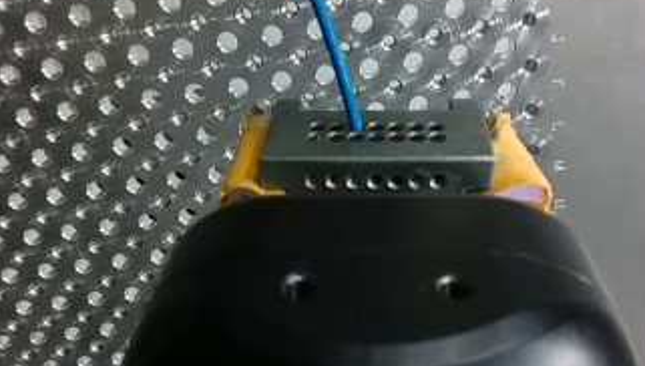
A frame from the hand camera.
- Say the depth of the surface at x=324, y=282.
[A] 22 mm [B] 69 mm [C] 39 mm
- [B]
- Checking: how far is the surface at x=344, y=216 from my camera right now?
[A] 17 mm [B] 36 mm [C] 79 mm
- [C]
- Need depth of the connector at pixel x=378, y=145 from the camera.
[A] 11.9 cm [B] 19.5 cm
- [A]
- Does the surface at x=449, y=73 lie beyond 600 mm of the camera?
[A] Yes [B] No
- [B]
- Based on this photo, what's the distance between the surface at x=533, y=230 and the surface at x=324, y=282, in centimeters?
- 2.8 cm
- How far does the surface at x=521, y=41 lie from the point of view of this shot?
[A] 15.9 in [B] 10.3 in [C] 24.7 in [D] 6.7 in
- [B]
